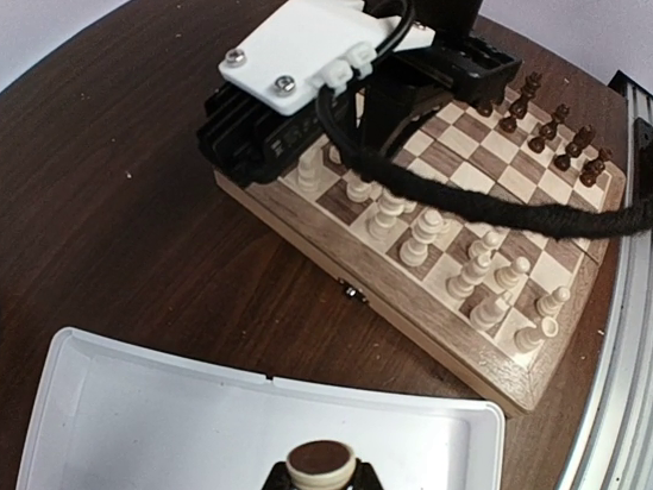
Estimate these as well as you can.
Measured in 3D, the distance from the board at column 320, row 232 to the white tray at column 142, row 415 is 17 centimetres.
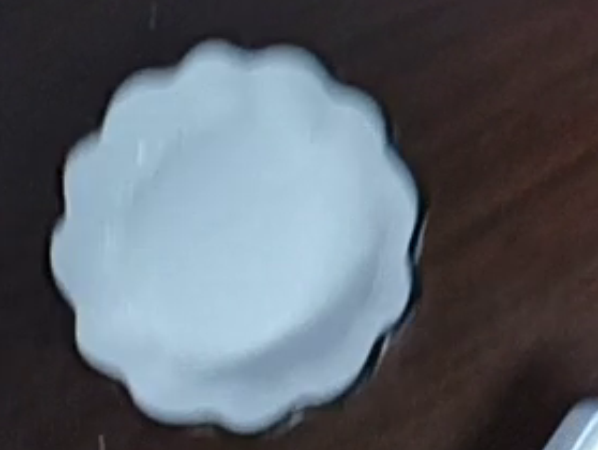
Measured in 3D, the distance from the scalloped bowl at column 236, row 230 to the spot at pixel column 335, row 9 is 11 centimetres.
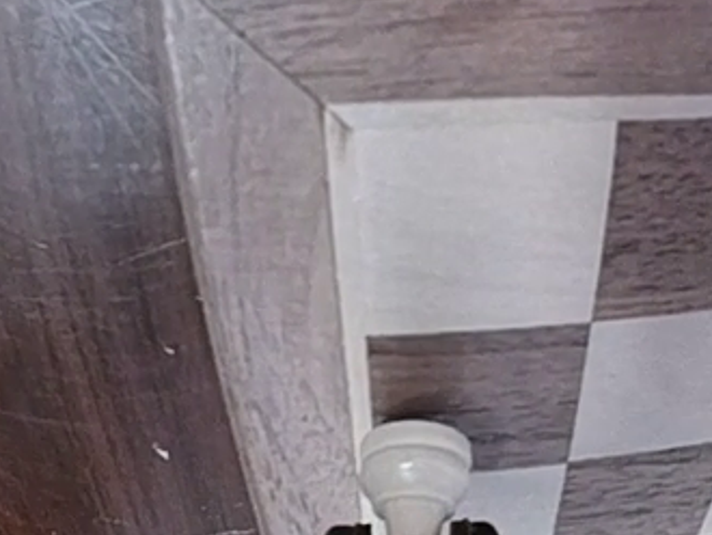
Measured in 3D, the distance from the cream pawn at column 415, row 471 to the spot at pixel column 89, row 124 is 7 centimetres.
